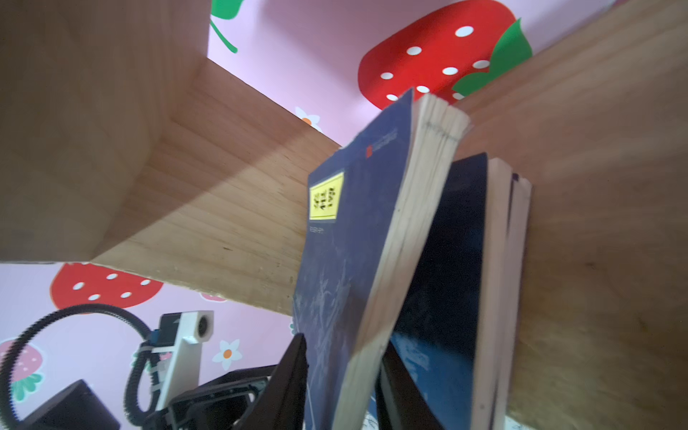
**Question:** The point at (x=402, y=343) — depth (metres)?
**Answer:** 0.132 metres.

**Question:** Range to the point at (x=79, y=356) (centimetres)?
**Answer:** 45.4 centimetres.

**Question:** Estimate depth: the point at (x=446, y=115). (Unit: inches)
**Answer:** 2.9 inches.

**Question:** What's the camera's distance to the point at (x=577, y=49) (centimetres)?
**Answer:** 13.8 centimetres.

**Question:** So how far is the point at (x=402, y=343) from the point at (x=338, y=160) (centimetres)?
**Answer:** 10.8 centimetres.

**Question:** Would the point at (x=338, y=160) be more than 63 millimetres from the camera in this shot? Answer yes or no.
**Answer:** Yes.

